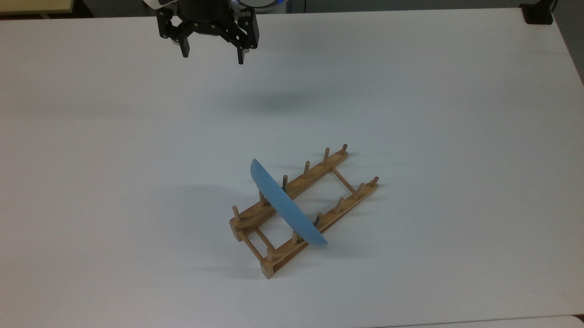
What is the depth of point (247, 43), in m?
0.639
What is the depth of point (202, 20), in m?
0.562
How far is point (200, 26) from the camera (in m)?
0.608
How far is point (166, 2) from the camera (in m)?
0.495
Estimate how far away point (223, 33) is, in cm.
61.0
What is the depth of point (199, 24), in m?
0.598
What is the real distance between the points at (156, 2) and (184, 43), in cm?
16.9
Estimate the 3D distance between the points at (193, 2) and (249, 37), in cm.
10.9
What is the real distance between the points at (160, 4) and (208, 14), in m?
0.078
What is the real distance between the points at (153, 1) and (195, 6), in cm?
6.9
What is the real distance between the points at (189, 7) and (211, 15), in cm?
3.1
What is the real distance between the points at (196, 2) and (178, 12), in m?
0.070
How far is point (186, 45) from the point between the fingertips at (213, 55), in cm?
4.7
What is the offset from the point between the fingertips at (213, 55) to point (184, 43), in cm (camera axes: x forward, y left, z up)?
-2.9, 4.2, 1.2
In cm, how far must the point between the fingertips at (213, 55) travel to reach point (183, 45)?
5.4
